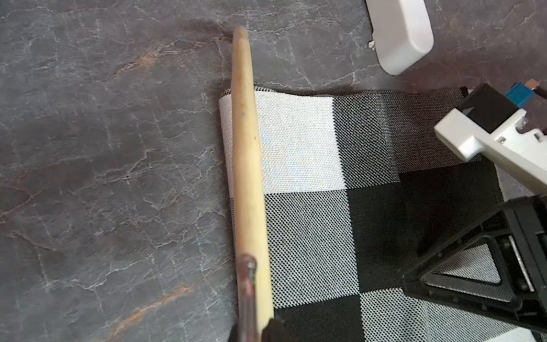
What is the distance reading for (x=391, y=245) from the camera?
0.294m

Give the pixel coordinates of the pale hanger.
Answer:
(249, 166)

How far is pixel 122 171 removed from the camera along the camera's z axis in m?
0.227

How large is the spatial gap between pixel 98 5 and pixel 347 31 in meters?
0.235

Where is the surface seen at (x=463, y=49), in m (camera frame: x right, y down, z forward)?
(0.229, -0.139, 0.398)

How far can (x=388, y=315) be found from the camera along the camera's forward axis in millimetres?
280

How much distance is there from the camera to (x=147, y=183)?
0.232 m

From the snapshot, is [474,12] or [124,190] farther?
[474,12]

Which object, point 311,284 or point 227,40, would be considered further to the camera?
point 227,40

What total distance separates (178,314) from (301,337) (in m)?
0.091

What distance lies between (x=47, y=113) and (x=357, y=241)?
0.255 m

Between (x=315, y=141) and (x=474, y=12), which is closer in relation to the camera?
(x=315, y=141)

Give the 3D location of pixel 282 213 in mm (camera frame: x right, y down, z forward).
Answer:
(6, 31, 259)

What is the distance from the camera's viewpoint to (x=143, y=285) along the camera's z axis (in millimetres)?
218

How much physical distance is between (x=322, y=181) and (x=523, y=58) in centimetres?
36.0

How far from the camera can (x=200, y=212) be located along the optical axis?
242mm

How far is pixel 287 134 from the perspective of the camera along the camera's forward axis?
0.904ft

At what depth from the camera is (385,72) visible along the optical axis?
0.344m
